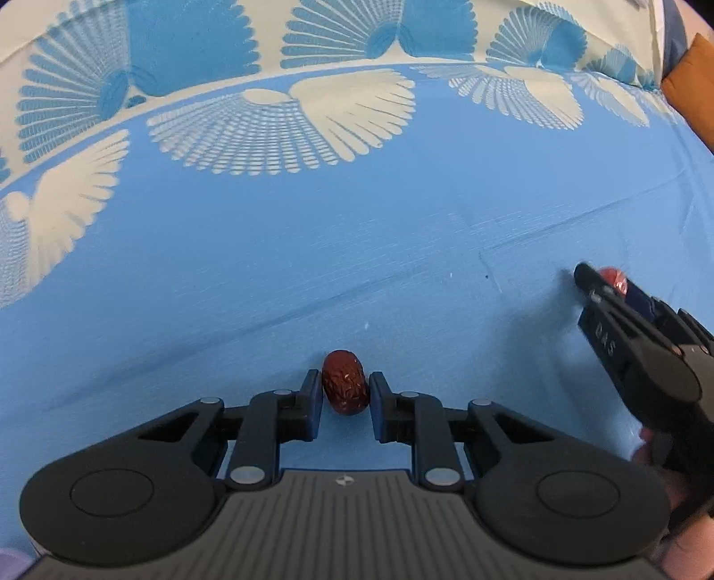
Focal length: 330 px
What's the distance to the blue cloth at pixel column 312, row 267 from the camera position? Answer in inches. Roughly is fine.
8 inches.
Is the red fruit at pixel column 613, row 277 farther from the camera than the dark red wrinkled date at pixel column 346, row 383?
Yes.
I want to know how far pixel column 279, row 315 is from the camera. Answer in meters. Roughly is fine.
0.19 meters.
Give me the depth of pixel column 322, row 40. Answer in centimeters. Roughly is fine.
28 centimeters.
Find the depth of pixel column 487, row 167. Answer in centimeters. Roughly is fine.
25 centimeters.
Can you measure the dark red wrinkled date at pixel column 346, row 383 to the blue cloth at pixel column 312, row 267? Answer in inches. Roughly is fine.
3 inches.
